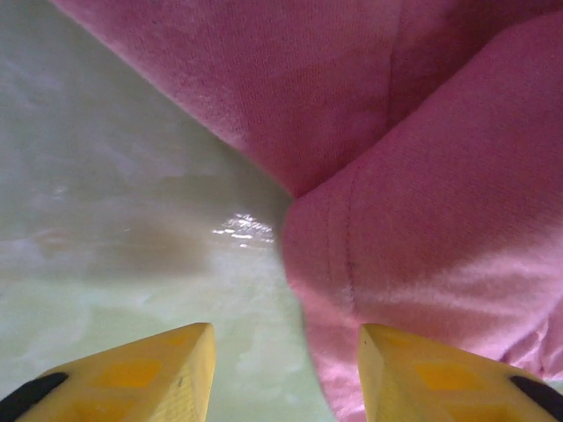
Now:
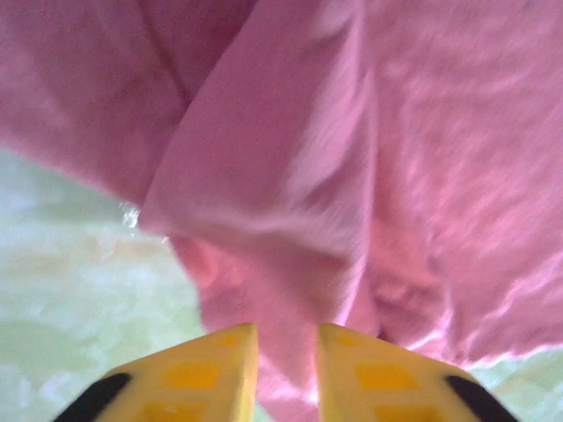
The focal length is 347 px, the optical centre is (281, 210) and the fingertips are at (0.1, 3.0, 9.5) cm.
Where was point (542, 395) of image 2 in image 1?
out of view
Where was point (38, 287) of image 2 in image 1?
[152, 272]
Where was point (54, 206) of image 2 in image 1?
[202, 178]
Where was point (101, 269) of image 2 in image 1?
[229, 256]
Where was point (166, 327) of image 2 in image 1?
[274, 326]
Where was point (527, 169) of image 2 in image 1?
out of view
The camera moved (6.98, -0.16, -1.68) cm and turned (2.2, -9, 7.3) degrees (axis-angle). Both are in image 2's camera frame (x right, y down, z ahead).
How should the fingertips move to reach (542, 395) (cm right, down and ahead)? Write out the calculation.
In image 1: out of view, so can't triangulate
Depth by eye ~ 19.0 cm
Right of the camera = (x - centre x) * depth / focal length = (542 - 281) * 19.0 / 347 = 14.3 cm
Down from the camera = (y - centre y) * depth / focal length = (395 - 210) * 19.0 / 347 = 10.1 cm
Offset = (right, down, depth) - fingertips = (14.3, 10.1, 19.0) - (0.1, 3.0, 9.5) = (14.2, 7.1, 9.5) cm
If I closed now, would that point be between the fingertips? no
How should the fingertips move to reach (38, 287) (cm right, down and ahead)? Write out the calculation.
In image 1: (152, 272)
Lens distortion: small
With the camera's turn undone = (152, 272) rotated by (-2.2, 9, -7.3) degrees = (219, 295)
Parallax in x = 219 - 38 = 181 px
Pixels from centre = 219 - 281 = -62 px
Depth = (focal length * move right - pixels from centre * move ahead) / parallax = (347 * 6.98 - (-62) * (-1.68)) / 181 = (2422.06 - 104.16) / 181 = 2317.9 / 181 = 12.8 cm
Right of the camera = (x - centre x) * depth / focal length = (38 - 281) * 12.8 / 347 = -9.0 cm
Down from the camera = (y - centre y) * depth / focal length = (287 - 210) * 12.8 / 347 = 2.8 cm
Offset = (right, down, depth) - fingertips = (-9.0, 2.8, 12.8) - (0.1, 3.0, 9.5) = (-9.1, -0.2, 3.3) cm
If I closed now, would that point be between the fingertips? no
